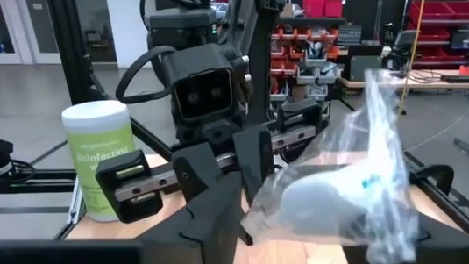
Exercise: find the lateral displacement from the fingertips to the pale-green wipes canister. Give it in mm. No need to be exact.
left: 276 millimetres
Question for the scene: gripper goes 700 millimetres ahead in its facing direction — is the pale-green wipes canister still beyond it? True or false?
false
